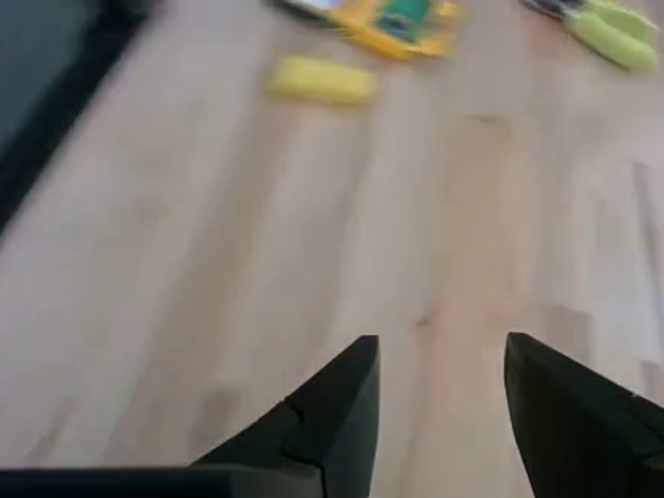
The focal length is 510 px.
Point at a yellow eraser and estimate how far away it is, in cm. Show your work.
Position in the image: (307, 78)
Endpoints: (273, 72), (374, 89)
Apparent size = √((374 - 273)² + (89 - 72)²) = 102 px
True size ≈ 5.7 cm
Depth = focal length × true size / apparent size = 510 × 5.7 / 102 = 28.5 cm
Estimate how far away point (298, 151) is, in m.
0.27
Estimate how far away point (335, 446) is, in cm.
6.4
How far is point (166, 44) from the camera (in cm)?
28.1
